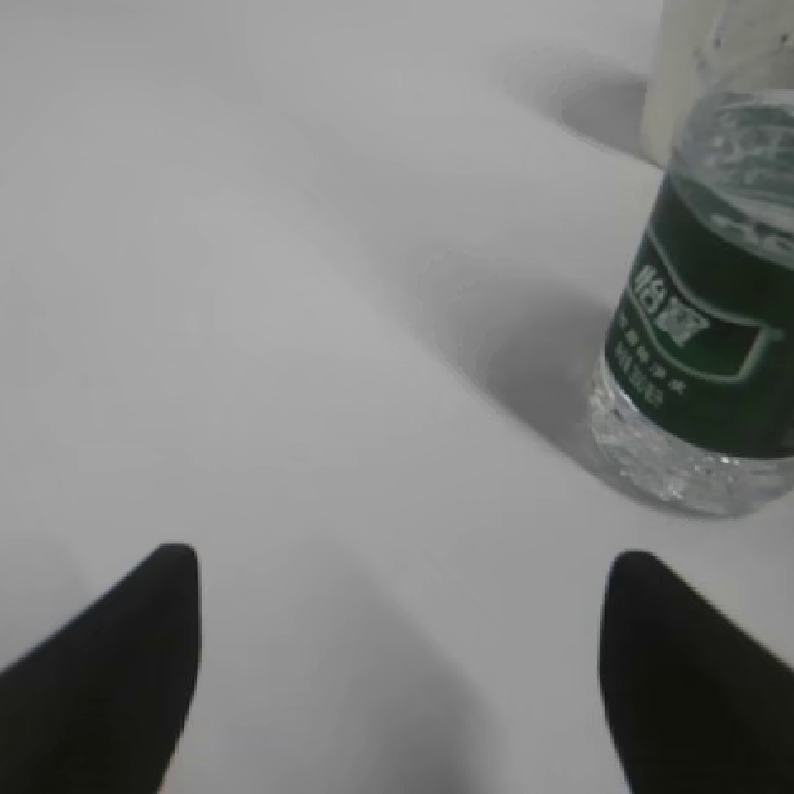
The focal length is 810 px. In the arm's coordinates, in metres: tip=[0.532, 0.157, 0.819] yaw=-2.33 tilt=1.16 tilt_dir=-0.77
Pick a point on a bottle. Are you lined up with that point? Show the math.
Bottle: pixel (743, 331)
Spot straight below the gripper: (401, 754)
Offset right in the image ≈ 0.064 m
Offset up in the image ≈ 0.058 m
Image right, in the arm's axes = (cos(yaw), sin(yaw)) = (cos(-2.33), sin(-2.33)) = (-0.688, -0.725)
Image up, in the arm's axes = (-sin(yaw), cos(yaw)) = (0.725, -0.688)
Move = offset right · image right + offset up · image up = 0.064 · (-0.688, -0.725) + 0.058 · (0.725, -0.688) = (-0.002, -0.086) m
Goal = tip + move = (0.532, 0.157) + (-0.002, -0.086) = (0.530, 0.071) m
Length of the move = √((-0.002)² + (-0.086)²) = 0.086 m
Lined up (within 0.02 m)? 0.086 ≥ 0.02, so no
